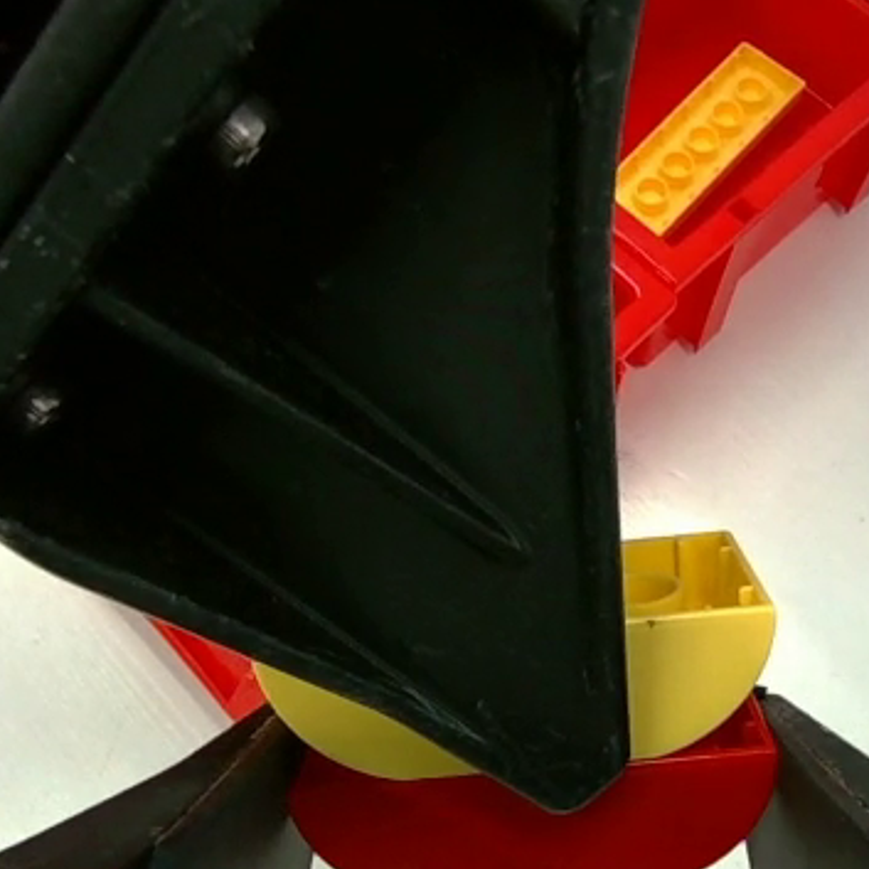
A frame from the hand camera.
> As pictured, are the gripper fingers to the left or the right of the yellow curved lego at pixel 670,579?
Left.
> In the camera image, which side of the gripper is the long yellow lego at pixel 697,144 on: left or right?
Right.
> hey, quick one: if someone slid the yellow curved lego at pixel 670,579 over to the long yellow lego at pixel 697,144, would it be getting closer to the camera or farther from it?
Farther.
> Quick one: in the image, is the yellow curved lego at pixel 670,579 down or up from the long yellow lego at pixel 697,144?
Down.
